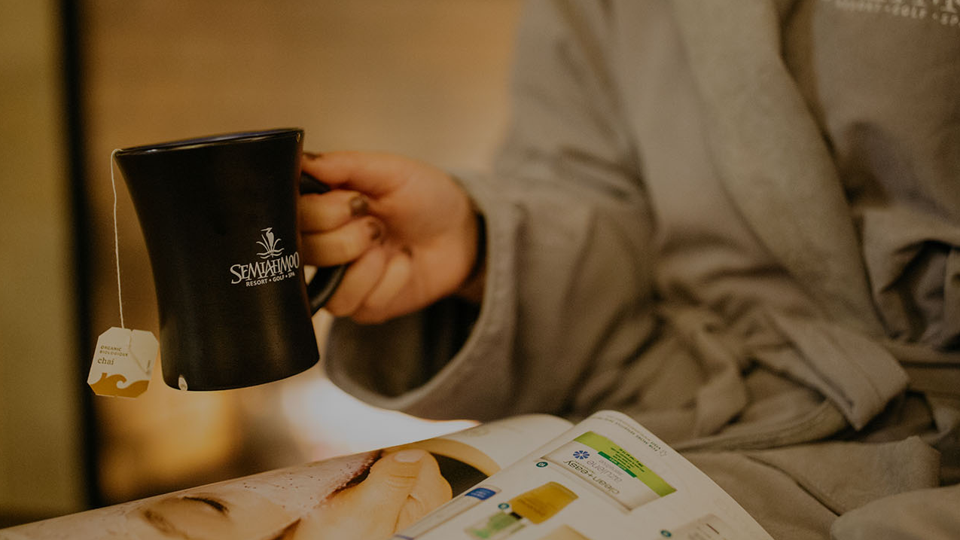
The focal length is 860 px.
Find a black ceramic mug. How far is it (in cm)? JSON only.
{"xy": [227, 255], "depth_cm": 34.0}
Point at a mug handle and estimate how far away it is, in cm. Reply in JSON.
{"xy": [322, 274], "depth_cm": 42.3}
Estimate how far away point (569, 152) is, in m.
0.588
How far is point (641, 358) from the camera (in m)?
0.545
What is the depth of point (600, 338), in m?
0.545
